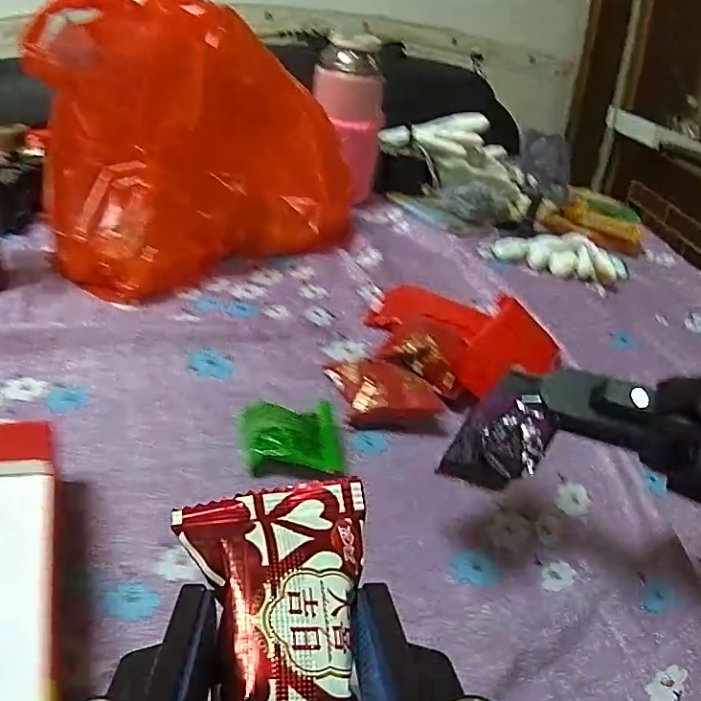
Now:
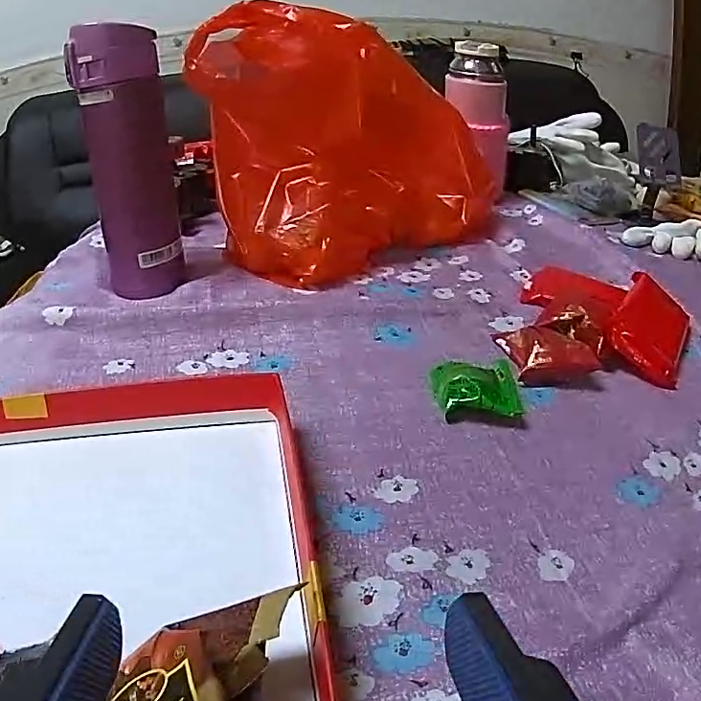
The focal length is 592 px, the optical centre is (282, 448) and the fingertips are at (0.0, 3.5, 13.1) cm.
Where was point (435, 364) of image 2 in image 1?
[249, 402]
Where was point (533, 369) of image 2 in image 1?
[363, 411]
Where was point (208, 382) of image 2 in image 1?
out of view
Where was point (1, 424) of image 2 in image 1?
out of view
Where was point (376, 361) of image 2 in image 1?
[183, 397]
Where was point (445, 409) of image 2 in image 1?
[251, 461]
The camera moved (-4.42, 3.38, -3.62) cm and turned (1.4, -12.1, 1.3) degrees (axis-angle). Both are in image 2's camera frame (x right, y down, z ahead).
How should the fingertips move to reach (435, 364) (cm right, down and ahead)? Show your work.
Match in image 1: (249, 402)
Lens distortion: too large to triangulate
Estimated depth ≈ 35.5 cm
Right of the camera ≈ 9.5 cm
Down from the camera ≈ -5.2 cm
From the fingertips = (right, down, depth) − fingertips = (9.5, -5.2, 35.5) − (0.0, 3.5, 13.1) = (9.5, -8.7, 22.4) cm
Between the fingers? no
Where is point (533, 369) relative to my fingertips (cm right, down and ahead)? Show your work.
Match in image 1: (363, 411)
Lens distortion: too large to triangulate
Estimated depth ≈ 32.4 cm
Right of the camera ≈ 14.8 cm
Down from the camera ≈ -4.7 cm
From the fingertips = (right, down, depth) − fingertips = (14.8, -4.7, 32.4) − (0.0, 3.5, 13.1) = (14.8, -8.2, 19.3) cm
Between the fingers? no
